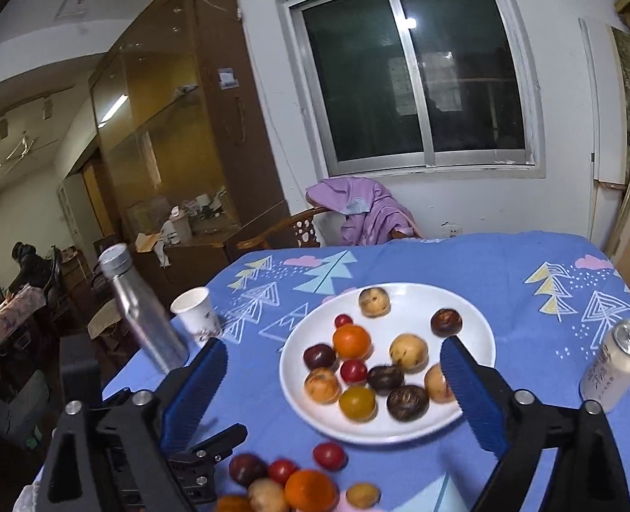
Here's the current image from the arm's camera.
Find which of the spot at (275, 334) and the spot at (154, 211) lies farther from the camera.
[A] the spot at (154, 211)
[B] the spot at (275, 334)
A
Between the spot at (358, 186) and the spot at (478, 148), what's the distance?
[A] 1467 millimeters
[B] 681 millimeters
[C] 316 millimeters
B
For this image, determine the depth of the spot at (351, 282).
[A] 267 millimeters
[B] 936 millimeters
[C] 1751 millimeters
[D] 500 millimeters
D
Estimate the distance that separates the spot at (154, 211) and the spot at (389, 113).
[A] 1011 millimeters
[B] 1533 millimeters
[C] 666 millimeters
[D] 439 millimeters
B
